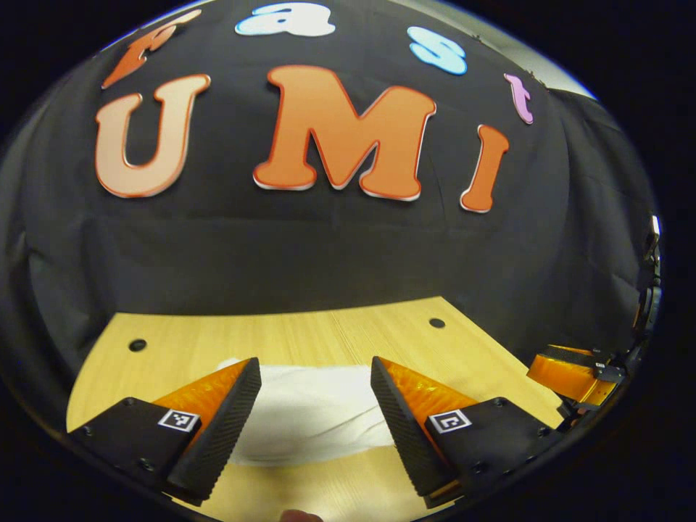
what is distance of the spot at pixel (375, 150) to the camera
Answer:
0.419 metres
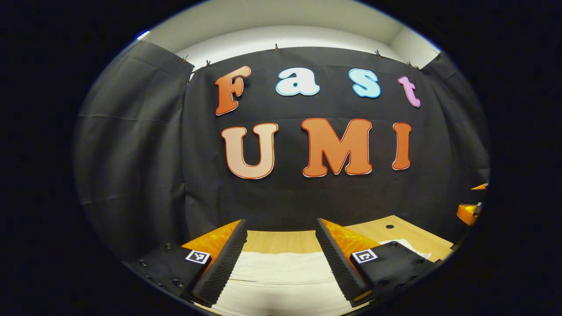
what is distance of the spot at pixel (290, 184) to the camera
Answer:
0.683 metres
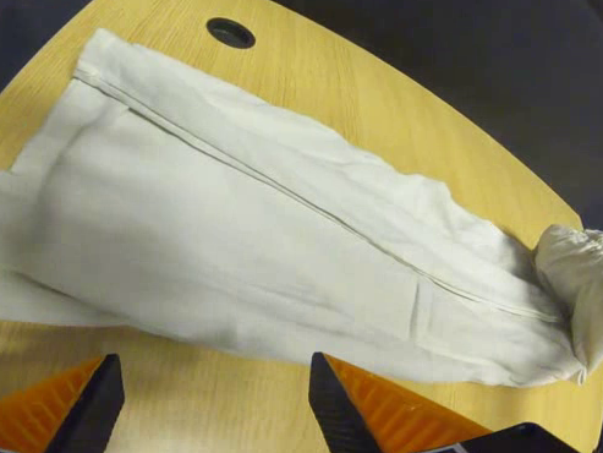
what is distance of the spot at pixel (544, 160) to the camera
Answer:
0.633 metres
